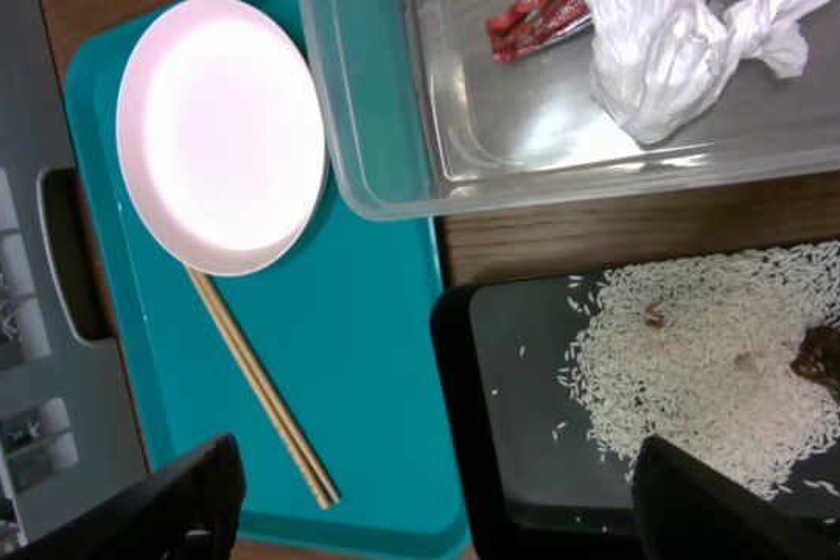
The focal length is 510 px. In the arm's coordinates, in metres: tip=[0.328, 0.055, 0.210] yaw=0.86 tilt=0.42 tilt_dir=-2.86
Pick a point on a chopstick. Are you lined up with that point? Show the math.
Chopstick: pixel (307, 461)
Spot straight below the gripper: (569, 268)
Gap right in the picture: about -0.187 m
Gap up in the picture: about -0.164 m
Picture right, in the arm's axes = (cos(yaw), sin(yaw)) = (cos(0.86), sin(0.86)) = (0.652, 0.758)
Picture up, in the arm's axes = (-sin(yaw), cos(yaw)) = (-0.758, 0.652)
Move = gap right * picture right + gap up * picture up = -0.187 * (0.652, 0.758) + (-0.164) * (-0.758, 0.652) = (0.002, -0.249) m
New position = tip + move = (0.328, 0.055) + (0.002, -0.249) = (0.330, -0.194) m
Length of the move = sqrt(0.002^2 + (-0.249)^2) = 0.249 m
Lined up (within 0.02 m)? 0.249 >= 0.02, so no
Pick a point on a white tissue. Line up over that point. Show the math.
White tissue: pixel (669, 49)
Spot straight below the gripper: (569, 268)
Gap right in the picture: about 0.041 m
Gap up in the picture: about 0.105 m
Picture right, in the arm's axes = (cos(yaw), sin(yaw)) = (cos(0.86), sin(0.86)) = (0.652, 0.758)
Picture up, in the arm's axes = (-sin(yaw), cos(yaw)) = (-0.758, 0.652)
Move = gap right * picture right + gap up * picture up = 0.041 * (0.652, 0.758) + 0.105 * (-0.758, 0.652) = (-0.053, 0.100) m
New position = tip + move = (0.328, 0.055) + (-0.053, 0.100) = (0.275, 0.155) m
Length of the move = sqrt((-0.053)^2 + 0.100^2) = 0.113 m
Lined up to begin with (within 0.02 m)? 0.113 >= 0.02, so no
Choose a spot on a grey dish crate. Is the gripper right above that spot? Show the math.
Grey dish crate: pixel (41, 433)
Spot straight below the gripper: (569, 268)
Gap right in the picture: about -0.396 m
Gap up in the picture: about -0.151 m
Picture right, in the arm's axes = (cos(yaw), sin(yaw)) = (cos(0.86), sin(0.86)) = (0.652, 0.758)
Picture up, in the arm's axes = (-sin(yaw), cos(yaw)) = (-0.758, 0.652)
Move = gap right * picture right + gap up * picture up = -0.396 * (0.652, 0.758) + (-0.151) * (-0.758, 0.652) = (-0.144, -0.399) m
New position = tip + move = (0.328, 0.055) + (-0.144, -0.399) = (0.184, -0.344) m
Length of the move = sqrt((-0.144)^2 + (-0.399)^2) = 0.424 m
Lined up (within 0.02 m)? 0.424 >= 0.02, so no
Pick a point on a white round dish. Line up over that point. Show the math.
White round dish: pixel (220, 142)
Spot straight below the gripper: (569, 268)
Gap right in the picture: about -0.253 m
Gap up in the picture: about 0.076 m
Picture right, in the arm's axes = (cos(yaw), sin(yaw)) = (cos(0.86), sin(0.86)) = (0.652, 0.758)
Picture up, in the arm's axes = (-sin(yaw), cos(yaw)) = (-0.758, 0.652)
Move = gap right * picture right + gap up * picture up = -0.253 * (0.652, 0.758) + 0.076 * (-0.758, 0.652) = (-0.223, -0.142) m
New position = tip + move = (0.328, 0.055) + (-0.223, -0.142) = (0.105, -0.087) m
Length of the move = sqrt((-0.223)^2 + (-0.142)^2) = 0.264 m
Lined up to begin with (within 0.02 m)? 0.264 >= 0.02, so no
